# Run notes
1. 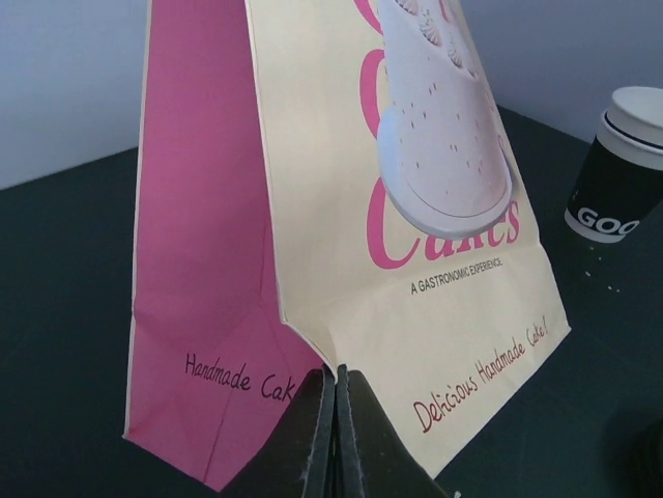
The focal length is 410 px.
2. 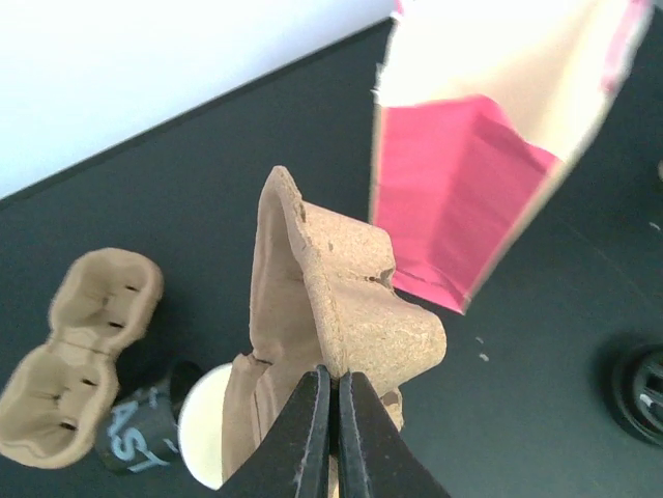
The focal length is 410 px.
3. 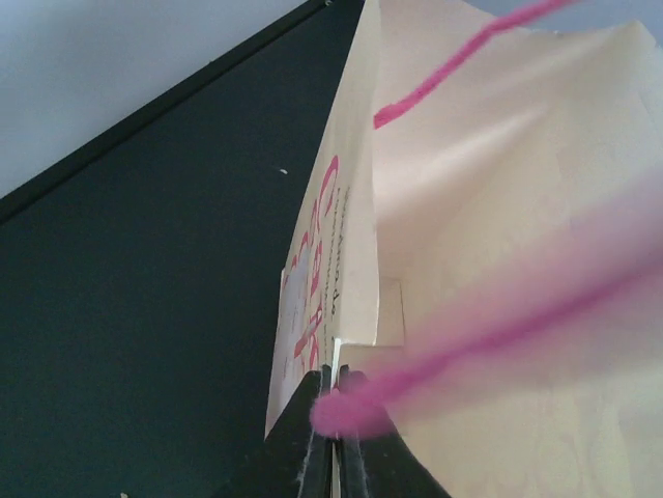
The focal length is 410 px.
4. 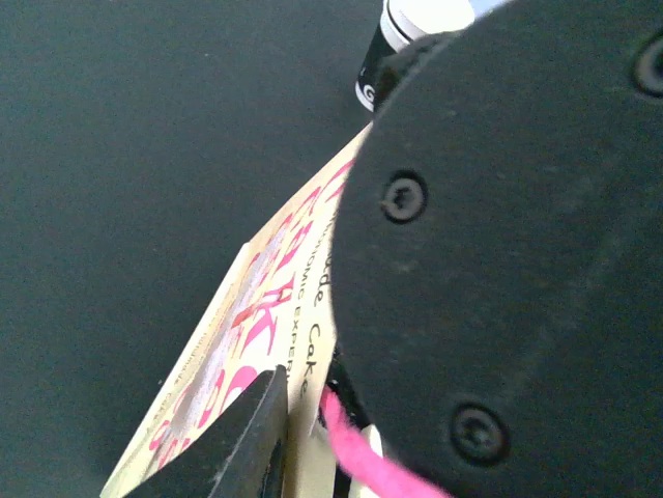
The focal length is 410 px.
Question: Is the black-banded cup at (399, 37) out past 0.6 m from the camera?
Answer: Nope

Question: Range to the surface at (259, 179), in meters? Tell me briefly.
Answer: 0.403 m or so.

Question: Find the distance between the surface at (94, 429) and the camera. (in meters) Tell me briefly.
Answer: The surface at (94, 429) sits about 0.291 m away.

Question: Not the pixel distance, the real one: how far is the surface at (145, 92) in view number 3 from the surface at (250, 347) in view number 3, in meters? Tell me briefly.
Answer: Estimated: 0.307 m.

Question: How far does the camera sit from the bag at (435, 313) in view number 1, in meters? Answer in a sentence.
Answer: The bag at (435, 313) in view number 1 sits about 0.140 m away.

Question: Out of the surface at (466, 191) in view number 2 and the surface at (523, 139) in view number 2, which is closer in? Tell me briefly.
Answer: The surface at (523, 139) in view number 2 is in front.

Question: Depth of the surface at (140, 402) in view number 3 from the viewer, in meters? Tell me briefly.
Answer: It's roughly 0.311 m from the lens.

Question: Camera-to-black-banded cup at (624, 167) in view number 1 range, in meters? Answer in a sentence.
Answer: The camera is 0.350 m from the black-banded cup at (624, 167) in view number 1.

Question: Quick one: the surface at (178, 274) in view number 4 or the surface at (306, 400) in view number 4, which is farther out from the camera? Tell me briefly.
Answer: It's the surface at (178, 274) in view number 4.

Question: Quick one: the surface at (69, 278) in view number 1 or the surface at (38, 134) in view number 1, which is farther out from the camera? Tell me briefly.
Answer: The surface at (38, 134) in view number 1 is farther.

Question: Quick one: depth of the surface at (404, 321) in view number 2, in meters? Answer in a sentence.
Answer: The camera is 0.107 m from the surface at (404, 321) in view number 2.

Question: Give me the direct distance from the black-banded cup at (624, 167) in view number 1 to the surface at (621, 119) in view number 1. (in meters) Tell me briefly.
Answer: My estimate is 0.041 m.

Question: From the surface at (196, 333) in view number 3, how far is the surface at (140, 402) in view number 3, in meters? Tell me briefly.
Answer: Roughly 0.065 m.

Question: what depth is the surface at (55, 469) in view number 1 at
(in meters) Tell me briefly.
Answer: About 0.234 m.

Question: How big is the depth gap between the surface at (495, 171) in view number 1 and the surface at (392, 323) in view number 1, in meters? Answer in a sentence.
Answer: The surface at (495, 171) in view number 1 is farther by 0.064 m.

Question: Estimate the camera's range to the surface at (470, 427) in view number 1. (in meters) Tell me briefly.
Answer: 0.132 m or so.

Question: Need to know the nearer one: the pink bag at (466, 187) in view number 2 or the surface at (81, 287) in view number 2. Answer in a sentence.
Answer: The nearer one is the pink bag at (466, 187) in view number 2.

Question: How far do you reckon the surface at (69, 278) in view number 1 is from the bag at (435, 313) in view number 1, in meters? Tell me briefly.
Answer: About 0.327 m, straight-line.

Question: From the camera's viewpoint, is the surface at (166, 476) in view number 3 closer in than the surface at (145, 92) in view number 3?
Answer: Yep

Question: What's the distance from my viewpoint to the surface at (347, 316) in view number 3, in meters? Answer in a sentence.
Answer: The surface at (347, 316) in view number 3 sits about 0.095 m away.

